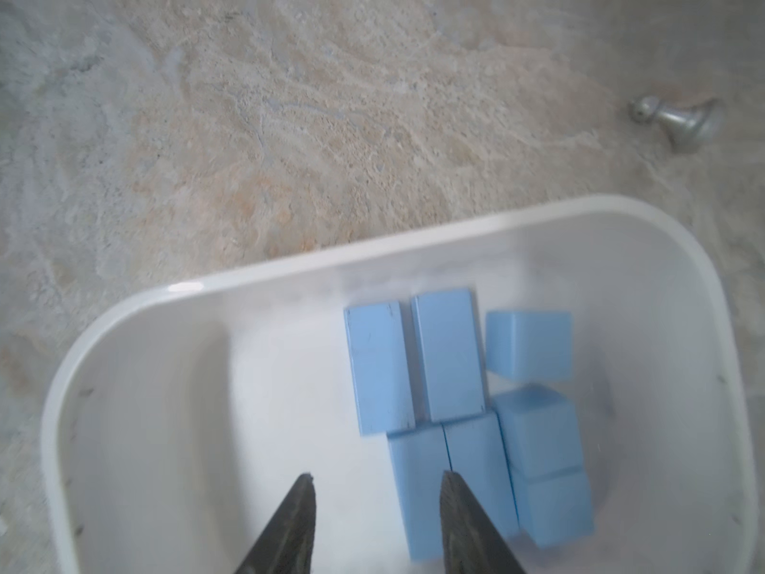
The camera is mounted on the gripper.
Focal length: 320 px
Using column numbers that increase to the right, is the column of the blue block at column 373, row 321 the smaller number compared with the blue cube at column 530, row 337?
yes

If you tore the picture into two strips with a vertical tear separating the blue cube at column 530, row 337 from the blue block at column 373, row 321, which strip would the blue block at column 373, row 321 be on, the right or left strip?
left

